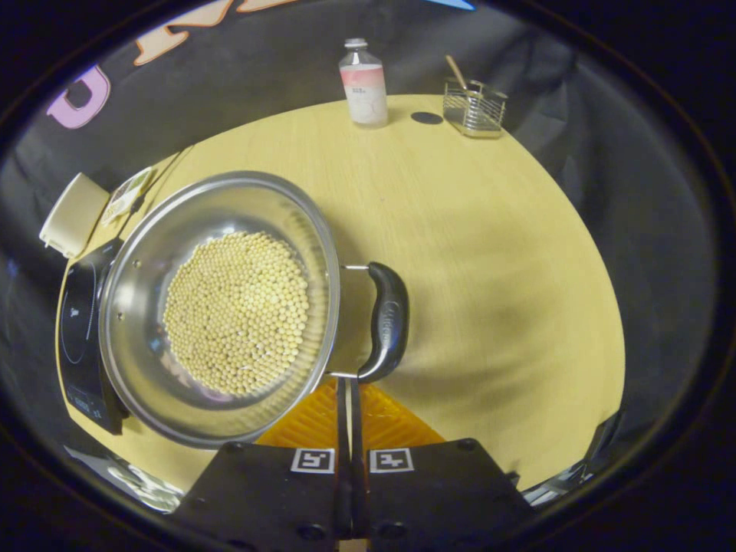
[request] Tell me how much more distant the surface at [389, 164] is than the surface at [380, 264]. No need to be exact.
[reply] 0.14 m.
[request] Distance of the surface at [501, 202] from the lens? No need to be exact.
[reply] 0.26 m.
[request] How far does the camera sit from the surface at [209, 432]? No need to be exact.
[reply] 0.13 m.
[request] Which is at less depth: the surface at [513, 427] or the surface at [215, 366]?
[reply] The surface at [513, 427].
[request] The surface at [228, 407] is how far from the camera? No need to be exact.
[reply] 0.17 m.
